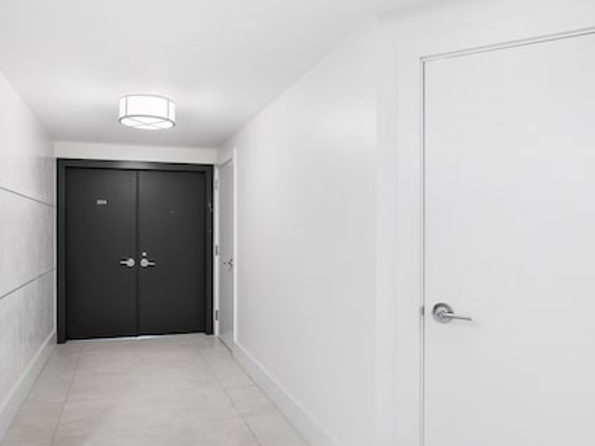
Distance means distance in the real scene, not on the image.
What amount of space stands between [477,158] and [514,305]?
62 cm

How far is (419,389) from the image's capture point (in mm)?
2009

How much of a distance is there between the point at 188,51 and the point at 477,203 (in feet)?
5.60

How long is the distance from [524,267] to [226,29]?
175 centimetres

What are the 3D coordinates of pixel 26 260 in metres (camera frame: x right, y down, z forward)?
(-2.21, 0.30, 3.37)

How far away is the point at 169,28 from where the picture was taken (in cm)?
217

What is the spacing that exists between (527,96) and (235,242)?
10.3ft

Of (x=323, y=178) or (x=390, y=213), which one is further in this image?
(x=323, y=178)

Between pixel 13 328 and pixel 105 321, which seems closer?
pixel 13 328

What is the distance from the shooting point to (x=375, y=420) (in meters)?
2.06

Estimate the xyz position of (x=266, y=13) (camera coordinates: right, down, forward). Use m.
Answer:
(-0.16, -0.98, 2.10)

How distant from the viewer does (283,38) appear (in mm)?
2381

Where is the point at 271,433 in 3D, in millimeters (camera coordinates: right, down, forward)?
(-173, 1362, 2813)

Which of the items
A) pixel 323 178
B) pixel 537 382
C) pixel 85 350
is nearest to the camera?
pixel 537 382

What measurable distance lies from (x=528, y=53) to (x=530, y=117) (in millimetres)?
256

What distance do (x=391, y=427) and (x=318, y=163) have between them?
1480 mm

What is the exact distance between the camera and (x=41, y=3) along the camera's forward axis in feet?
6.09

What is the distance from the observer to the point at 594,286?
1786mm

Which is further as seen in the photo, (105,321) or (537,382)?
(105,321)

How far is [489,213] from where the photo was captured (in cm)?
193

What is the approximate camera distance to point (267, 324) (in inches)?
140

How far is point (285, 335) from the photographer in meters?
3.20

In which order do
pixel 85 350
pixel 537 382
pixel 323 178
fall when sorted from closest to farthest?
pixel 537 382 < pixel 323 178 < pixel 85 350
